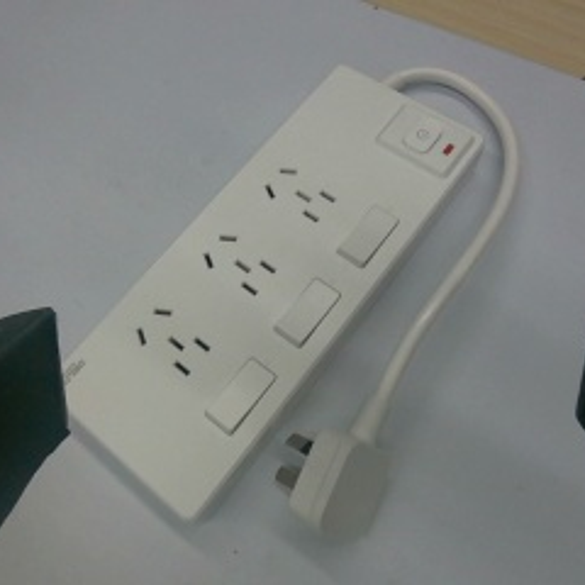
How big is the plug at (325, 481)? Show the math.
Real span ~ 3.9 cm
Edges: (283, 468), (378, 497)
Span in pixels = sqrt((378 - 283)**2 + (497 - 468)**2) = 99 px
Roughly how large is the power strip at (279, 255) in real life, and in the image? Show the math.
Real span ~ 21.1 cm
Edges: (117, 460), (405, 97)
Span in pixels = sqrt((405 - 117)**2 + (460 - 97)**2) = 463 px
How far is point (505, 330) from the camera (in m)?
0.23
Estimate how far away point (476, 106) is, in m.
0.28
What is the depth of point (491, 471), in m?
0.21
